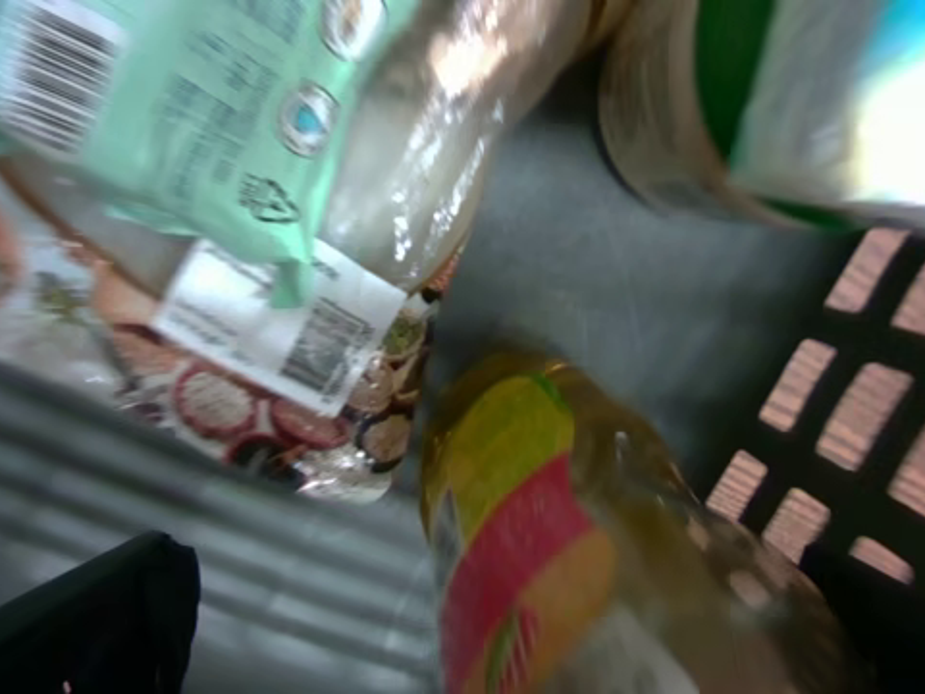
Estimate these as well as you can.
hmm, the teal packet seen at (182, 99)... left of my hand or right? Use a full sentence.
To center on the teal packet seen at (182, 99), the arm must translate left.
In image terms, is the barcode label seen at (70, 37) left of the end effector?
Yes.
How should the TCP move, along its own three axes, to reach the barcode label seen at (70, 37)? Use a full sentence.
Move 7.6 cm to the left, 7.3 cm up and 5.7 cm forward.
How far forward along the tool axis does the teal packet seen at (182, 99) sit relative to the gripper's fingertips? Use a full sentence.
The approach-axis offset between the TCP and the teal packet seen at (182, 99) is 5.5 cm.
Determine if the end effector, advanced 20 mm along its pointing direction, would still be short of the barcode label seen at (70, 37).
Yes.
